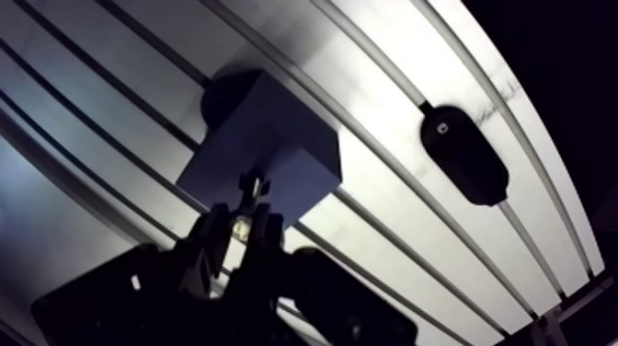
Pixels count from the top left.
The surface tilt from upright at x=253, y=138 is 89 deg.
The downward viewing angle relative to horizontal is 60 deg.
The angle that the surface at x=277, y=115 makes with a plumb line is 2 deg.
